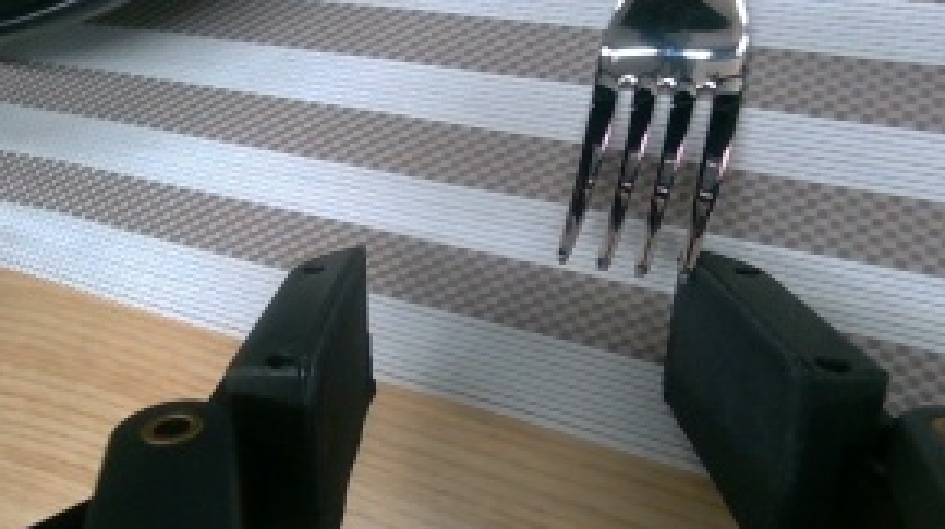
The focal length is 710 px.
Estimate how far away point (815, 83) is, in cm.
11.5
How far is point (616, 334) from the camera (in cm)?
11.4
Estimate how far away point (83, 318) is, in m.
0.143
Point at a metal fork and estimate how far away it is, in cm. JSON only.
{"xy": [662, 93], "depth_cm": 11.6}
